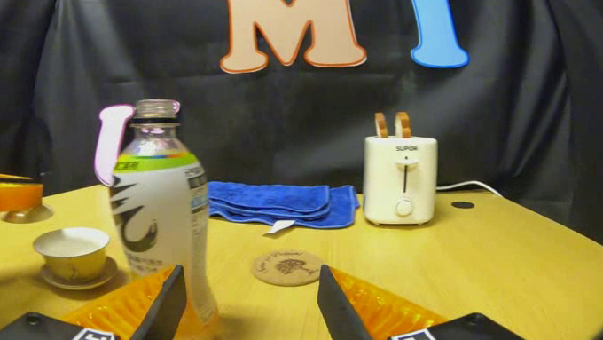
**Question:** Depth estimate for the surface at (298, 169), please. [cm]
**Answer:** ~82.3 cm

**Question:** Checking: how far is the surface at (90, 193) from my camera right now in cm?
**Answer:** ~65.1 cm

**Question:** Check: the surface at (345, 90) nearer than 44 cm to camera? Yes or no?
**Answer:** no

